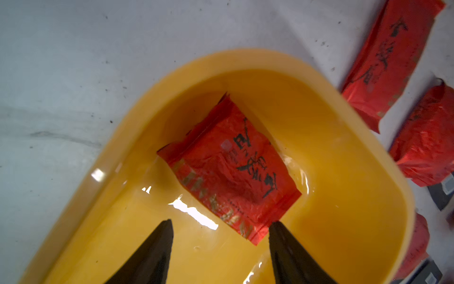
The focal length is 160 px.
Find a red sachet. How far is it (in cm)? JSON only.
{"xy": [226, 163], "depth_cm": 9.7}
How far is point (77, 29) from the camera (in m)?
0.09
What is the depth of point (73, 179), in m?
0.10
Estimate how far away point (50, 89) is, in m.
0.09
